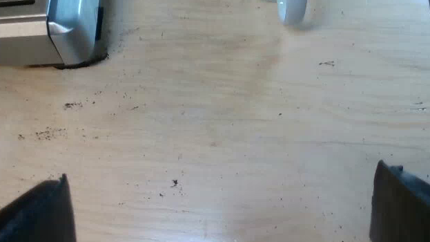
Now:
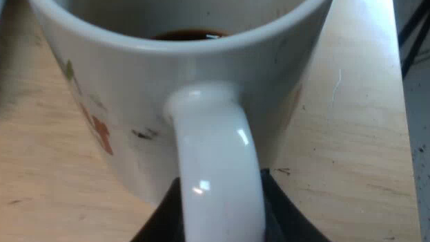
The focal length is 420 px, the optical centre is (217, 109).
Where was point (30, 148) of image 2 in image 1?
[138, 69]
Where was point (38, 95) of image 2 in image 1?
[136, 30]
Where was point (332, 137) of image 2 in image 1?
[368, 32]
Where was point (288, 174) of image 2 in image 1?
[333, 65]
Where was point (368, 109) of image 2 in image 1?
[397, 5]
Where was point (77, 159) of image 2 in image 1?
[173, 73]
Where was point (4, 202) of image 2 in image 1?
[128, 108]
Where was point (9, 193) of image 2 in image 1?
[130, 101]
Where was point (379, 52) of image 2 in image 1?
out of view
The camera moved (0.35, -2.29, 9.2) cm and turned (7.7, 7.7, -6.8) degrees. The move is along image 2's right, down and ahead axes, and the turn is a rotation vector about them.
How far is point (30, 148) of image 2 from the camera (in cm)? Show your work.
In image 1: (138, 69)
Lens distortion: small
Corrected for the turn = (138, 69) rotated by (-7.7, -7.7, 6.8) degrees = (80, 112)
Parallax in x = 80 - 30 = 50 px
Pixels from centre = 80 - 217 = -137 px
Depth = (focal length * move right - pixels from centre * move ahead) / parallax = (420 * 0.35 - (-137) * 9.2) / 50 = (147 - (-1260.4)) / 50 = 1407.4 / 50 = 28.1 cm
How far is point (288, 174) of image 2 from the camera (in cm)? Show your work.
In image 1: (333, 65)
Lens distortion: small
Corrected for the turn = (333, 65) rotated by (-7.7, -7.7, 6.8) degrees = (275, 132)
Parallax in y = 132 - 174 = -42 px
Pixels from centre = 132 - 109 = 23 px
Depth = (focal length * move down - pixels from centre * move ahead) / parallax = (420 * (-2.29) - 23 * 9.2) / (-42) = (-961.8 - 211.6) / (-42) = -1173.4 / (-42) = 27.9 cm
